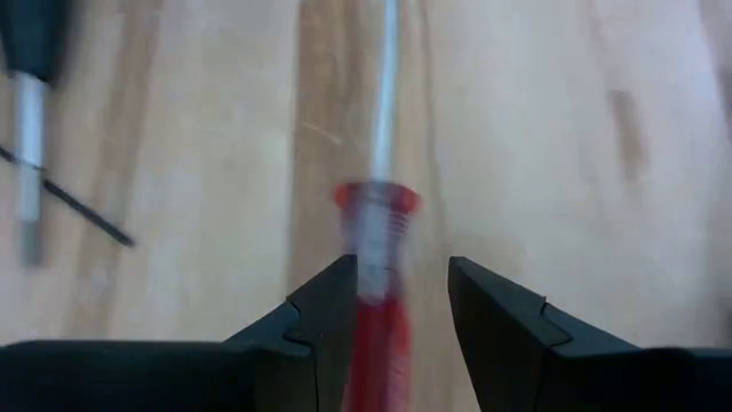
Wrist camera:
hand lined up w/ the red-handled screwdriver at (376, 286) to within 30 millimetres? Reply YES or NO. YES
